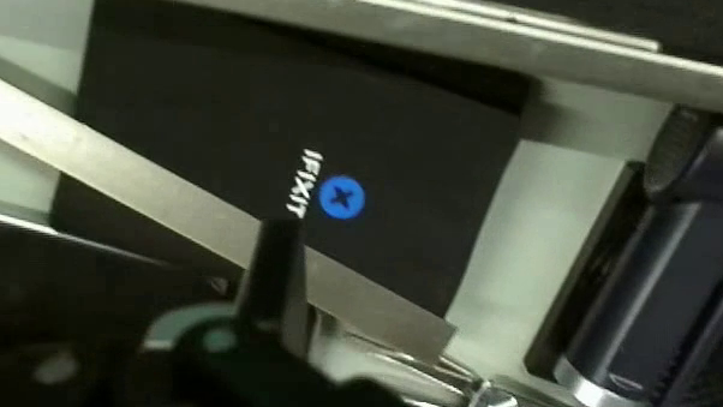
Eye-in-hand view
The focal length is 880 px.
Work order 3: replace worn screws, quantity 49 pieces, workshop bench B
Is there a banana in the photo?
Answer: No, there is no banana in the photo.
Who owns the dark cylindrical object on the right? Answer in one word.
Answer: Unknown
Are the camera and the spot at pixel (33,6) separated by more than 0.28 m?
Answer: Yes.
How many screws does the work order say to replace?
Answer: The work order says to replace 49 screws.
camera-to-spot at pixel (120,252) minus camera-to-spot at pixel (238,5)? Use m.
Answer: 0.057 m.
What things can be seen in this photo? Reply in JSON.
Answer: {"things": ["black case with a logo", "flat metal strip", "dark cylinder with a silver band", "metal bar along the top", "blurry dark gripper part"]}
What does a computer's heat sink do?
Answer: A heat sink draws heat away from a chip so that it doesn't get too hot.
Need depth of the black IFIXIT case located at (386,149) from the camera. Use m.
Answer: 0.422 m.
